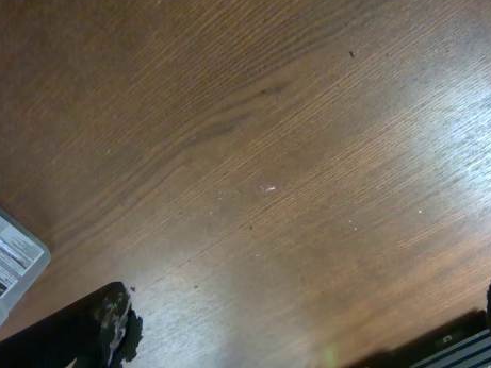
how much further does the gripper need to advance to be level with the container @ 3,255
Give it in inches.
5.6 in
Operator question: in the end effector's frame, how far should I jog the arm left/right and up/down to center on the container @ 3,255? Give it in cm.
Left: 22.8 cm, then down: 9.6 cm
